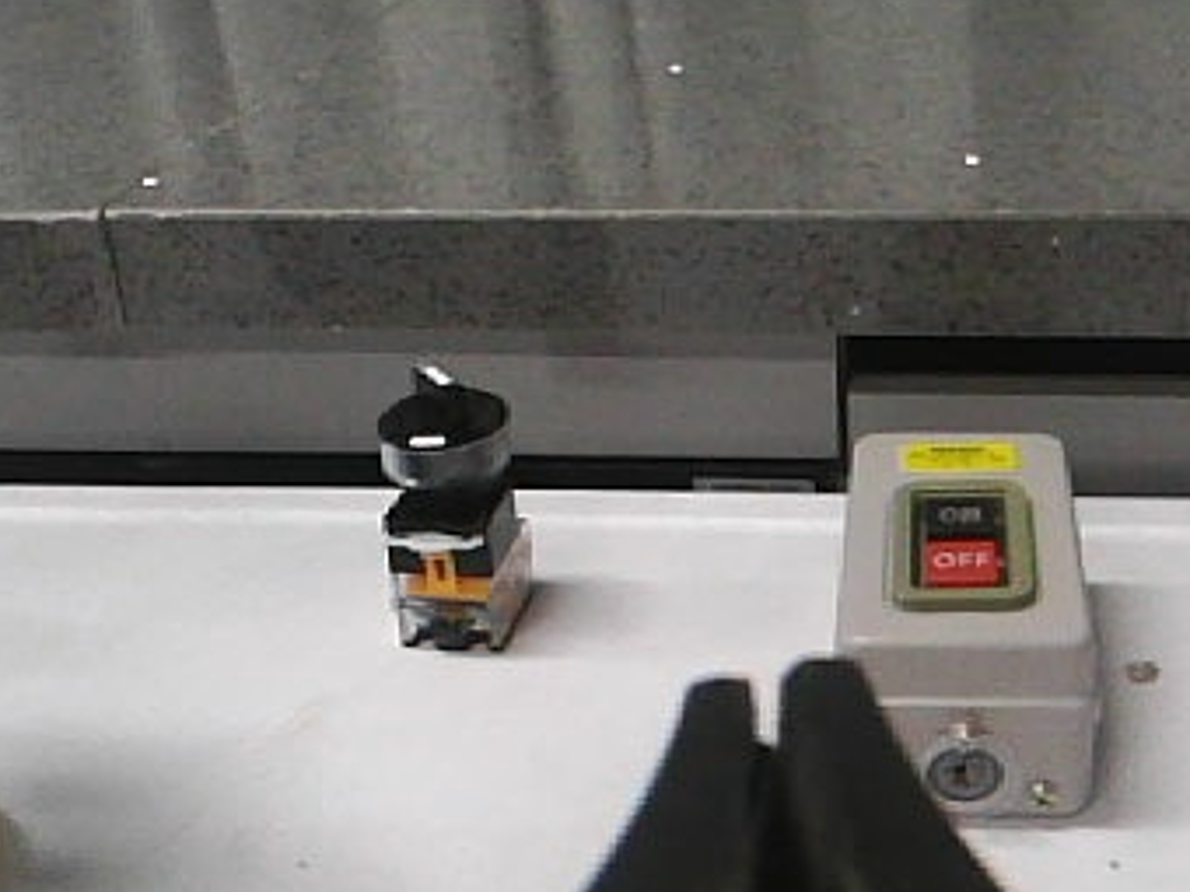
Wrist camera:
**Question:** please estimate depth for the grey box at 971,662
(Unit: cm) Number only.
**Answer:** 37.9

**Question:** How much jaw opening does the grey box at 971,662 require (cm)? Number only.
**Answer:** 5.6

